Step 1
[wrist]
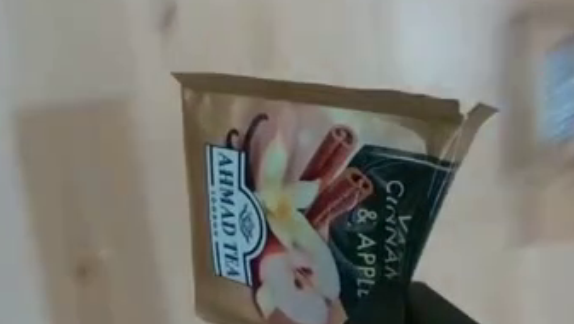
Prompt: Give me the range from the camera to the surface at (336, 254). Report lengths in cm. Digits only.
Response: 12.4

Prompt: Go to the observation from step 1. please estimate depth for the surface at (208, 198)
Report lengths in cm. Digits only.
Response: 13.9

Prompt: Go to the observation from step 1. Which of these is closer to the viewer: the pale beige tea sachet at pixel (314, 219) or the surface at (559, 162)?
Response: pale beige tea sachet at pixel (314, 219)

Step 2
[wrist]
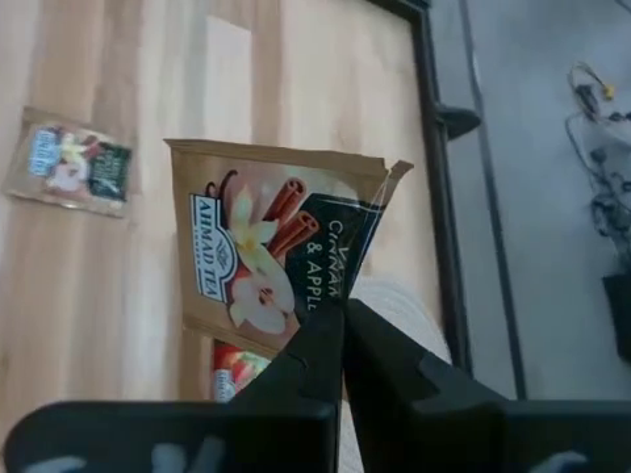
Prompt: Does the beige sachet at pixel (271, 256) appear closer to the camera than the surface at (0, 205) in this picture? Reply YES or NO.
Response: YES

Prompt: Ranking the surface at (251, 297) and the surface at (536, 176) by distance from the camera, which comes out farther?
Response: surface at (536, 176)

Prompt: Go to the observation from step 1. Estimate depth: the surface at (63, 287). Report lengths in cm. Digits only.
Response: 19.9

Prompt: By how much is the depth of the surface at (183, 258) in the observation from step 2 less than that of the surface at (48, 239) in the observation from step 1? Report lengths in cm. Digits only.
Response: 6.2

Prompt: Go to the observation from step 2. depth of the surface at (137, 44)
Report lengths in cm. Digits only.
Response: 34.7

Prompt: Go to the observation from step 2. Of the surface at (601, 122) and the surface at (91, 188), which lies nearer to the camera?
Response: surface at (91, 188)

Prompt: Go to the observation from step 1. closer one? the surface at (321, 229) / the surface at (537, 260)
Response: surface at (321, 229)

